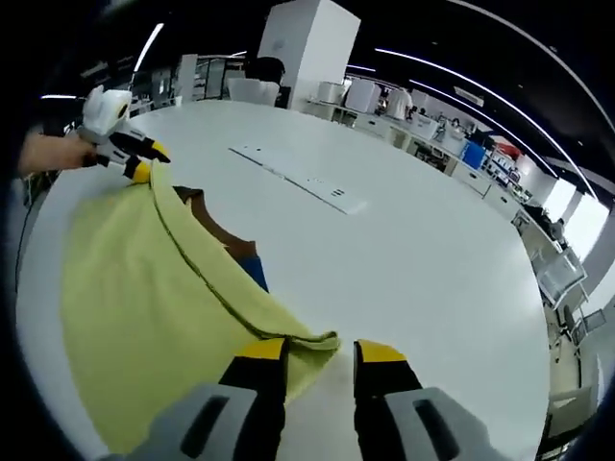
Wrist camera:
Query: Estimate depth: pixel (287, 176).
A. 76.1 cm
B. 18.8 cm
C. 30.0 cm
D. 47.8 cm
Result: C.
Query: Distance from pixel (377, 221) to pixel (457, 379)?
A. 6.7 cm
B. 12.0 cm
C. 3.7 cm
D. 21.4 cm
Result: D.
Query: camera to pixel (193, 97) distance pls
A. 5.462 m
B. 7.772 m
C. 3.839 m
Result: C.
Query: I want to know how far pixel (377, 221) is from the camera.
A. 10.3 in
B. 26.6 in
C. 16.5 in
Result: A.
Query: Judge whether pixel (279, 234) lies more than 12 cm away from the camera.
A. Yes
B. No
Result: A.
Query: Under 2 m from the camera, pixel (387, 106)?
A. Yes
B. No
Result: B.
